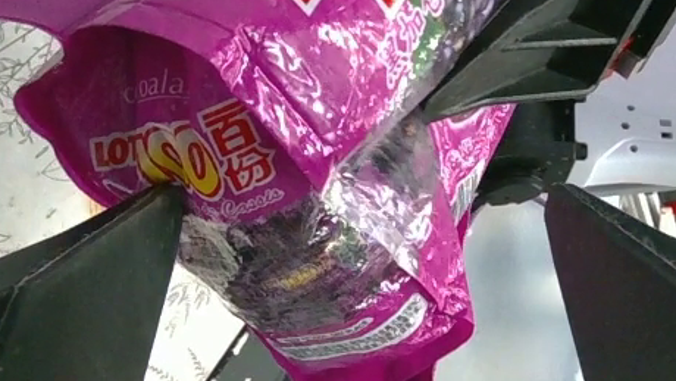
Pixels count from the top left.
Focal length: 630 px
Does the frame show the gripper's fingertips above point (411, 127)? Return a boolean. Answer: False
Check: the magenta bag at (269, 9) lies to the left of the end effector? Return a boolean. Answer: True
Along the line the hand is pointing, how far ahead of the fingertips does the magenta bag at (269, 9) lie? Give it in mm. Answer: 11 mm
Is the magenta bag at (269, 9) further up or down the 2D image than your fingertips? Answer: Up
